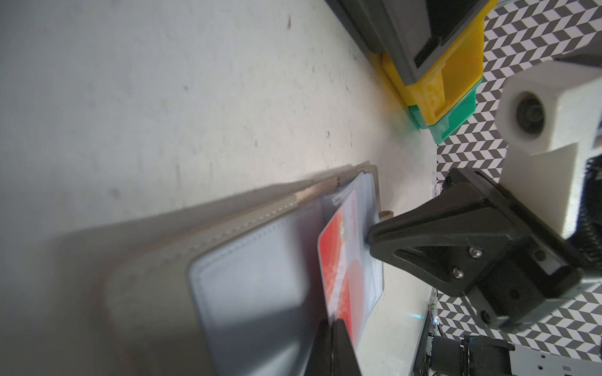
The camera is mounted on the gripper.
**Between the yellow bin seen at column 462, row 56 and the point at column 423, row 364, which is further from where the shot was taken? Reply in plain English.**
The more distant is the point at column 423, row 364.

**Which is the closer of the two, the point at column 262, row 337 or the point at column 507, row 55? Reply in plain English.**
Closer: the point at column 262, row 337

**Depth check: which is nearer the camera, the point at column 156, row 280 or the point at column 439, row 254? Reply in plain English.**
The nearer one is the point at column 156, row 280.

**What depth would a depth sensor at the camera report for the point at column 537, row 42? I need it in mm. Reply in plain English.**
Around 536mm.

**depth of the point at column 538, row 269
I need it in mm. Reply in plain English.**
Around 109mm.

